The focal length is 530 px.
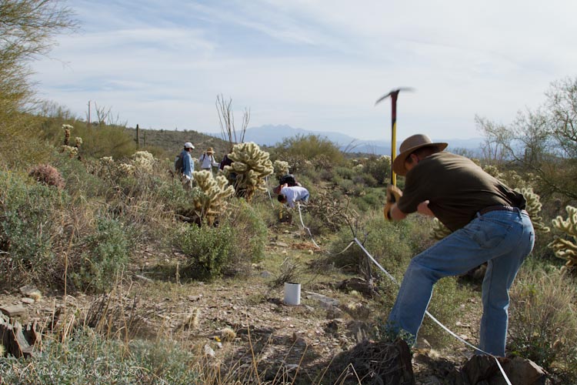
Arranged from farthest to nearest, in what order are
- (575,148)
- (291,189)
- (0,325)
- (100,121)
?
(100,121), (575,148), (291,189), (0,325)

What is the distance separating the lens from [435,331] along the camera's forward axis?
190 inches

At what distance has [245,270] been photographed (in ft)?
22.1

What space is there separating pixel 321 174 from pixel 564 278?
15765 mm

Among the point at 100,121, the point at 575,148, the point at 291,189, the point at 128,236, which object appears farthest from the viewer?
the point at 100,121

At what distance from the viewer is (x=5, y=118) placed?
10445mm

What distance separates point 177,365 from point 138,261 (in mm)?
3806

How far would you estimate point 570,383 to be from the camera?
13.3ft

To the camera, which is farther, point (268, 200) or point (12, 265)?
point (268, 200)

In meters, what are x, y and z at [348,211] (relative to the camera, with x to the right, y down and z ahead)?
(1.25, 0.40, 11.07)

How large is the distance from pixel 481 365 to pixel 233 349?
68.6 inches

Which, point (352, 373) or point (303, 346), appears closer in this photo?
point (352, 373)

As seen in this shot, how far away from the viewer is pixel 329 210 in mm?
11102

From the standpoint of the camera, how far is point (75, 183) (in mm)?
8484

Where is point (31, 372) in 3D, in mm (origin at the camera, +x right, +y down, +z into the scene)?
(-1236, 866, 2545)

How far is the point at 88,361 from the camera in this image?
9.02 ft

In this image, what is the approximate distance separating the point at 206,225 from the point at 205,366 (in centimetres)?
374

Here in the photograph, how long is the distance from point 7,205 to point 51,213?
17.1 inches

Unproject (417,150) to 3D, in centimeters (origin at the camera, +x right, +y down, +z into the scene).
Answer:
(102, -33, 418)

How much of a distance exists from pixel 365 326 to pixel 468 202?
141cm

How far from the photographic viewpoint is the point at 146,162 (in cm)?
1247

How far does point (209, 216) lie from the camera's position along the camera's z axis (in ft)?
27.2
